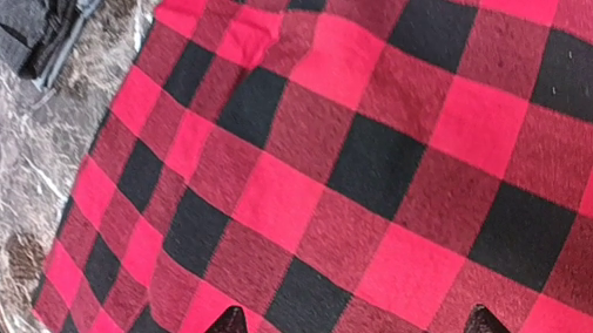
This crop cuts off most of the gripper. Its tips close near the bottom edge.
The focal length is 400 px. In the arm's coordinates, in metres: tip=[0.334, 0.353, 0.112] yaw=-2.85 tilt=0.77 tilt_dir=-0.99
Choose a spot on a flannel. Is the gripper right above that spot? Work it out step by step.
Flannel: at (431, 86)
Spot straight below the gripper: (407, 284)
Gap right in the picture ≈ 0.015 m
Gap up in the picture ≈ 0.096 m
Picture right, in the arm's axes = (cos(yaw), sin(yaw)) = (cos(-2.85), sin(-2.85)) = (-0.958, -0.287)
Picture up, in the arm's axes = (-sin(yaw), cos(yaw)) = (0.287, -0.958)
Move = gap right × picture right + gap up × picture up = 0.015 × (-0.958, -0.287) + 0.096 × (0.287, -0.958) = (0.013, -0.096) m
Target = tip + move = (0.334, 0.353) + (0.013, -0.096) = (0.347, 0.257) m
Distance to move = √(0.013² + (-0.096)²) = 0.097 m
Lined up (within 0.02 m)? 0.097 ≥ 0.02, so no
